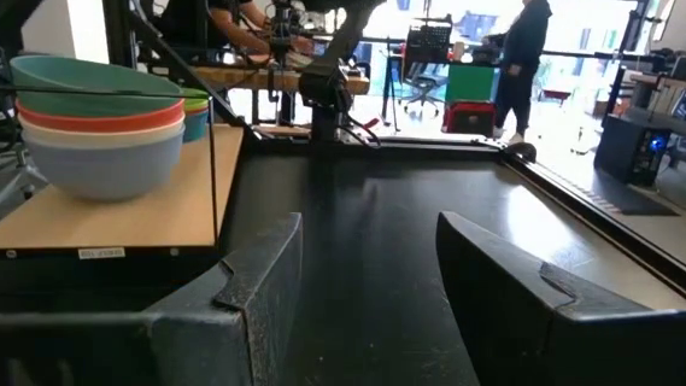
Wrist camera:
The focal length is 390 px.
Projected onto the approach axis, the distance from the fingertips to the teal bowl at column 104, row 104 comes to 26.3 cm.
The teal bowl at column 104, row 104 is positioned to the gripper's left.
